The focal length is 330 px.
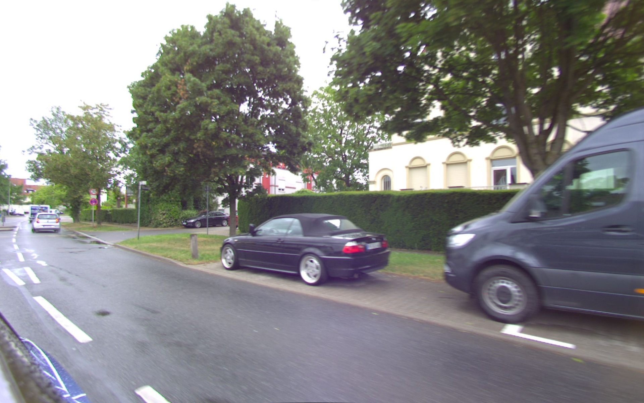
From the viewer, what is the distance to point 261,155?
651 inches

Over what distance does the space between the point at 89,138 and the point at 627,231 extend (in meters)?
36.3

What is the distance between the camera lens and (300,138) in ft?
48.0

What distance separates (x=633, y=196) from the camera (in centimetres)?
352

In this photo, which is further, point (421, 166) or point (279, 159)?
point (421, 166)

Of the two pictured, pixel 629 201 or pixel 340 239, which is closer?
pixel 629 201

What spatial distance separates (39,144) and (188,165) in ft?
106

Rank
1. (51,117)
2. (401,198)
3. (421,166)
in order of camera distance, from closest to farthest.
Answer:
1. (401,198)
2. (421,166)
3. (51,117)

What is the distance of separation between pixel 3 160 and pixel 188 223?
57764 millimetres

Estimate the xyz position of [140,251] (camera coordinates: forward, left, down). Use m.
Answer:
(11.84, 6.23, 1.75)

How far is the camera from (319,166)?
29546 mm

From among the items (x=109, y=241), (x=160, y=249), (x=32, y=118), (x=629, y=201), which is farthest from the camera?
(x=32, y=118)

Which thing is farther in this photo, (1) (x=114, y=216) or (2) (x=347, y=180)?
(1) (x=114, y=216)

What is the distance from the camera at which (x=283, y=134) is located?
14538 millimetres

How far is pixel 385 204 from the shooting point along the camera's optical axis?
1410 centimetres

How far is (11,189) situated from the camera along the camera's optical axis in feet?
229

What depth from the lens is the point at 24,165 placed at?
31.9m

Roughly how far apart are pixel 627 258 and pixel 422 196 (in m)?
9.68

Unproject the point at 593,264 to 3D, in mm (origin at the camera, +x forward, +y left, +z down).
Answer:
(3714, -3067, 689)

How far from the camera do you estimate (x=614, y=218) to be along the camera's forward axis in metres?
3.61

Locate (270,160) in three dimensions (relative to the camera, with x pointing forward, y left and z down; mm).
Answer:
(17387, 2431, -2033)

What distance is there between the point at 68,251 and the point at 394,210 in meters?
12.5

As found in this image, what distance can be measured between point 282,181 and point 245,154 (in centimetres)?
3235
